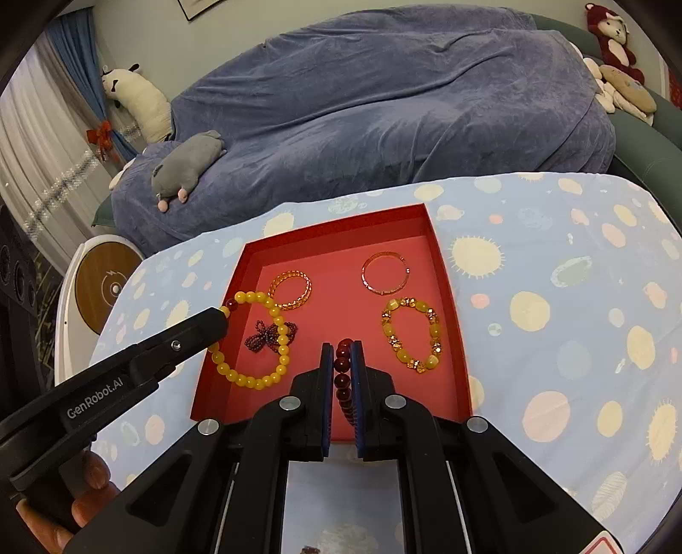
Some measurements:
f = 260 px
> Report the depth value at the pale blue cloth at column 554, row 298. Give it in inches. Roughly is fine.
It's 8 inches away.
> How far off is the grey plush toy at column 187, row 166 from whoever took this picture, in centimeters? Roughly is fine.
About 89 centimeters from the camera.
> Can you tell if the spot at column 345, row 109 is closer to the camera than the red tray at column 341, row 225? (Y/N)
N
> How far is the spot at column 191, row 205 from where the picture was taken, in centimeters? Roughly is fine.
About 90 centimeters from the camera.
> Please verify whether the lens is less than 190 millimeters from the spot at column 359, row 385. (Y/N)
Y
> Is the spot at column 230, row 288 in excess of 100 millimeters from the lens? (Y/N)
Y
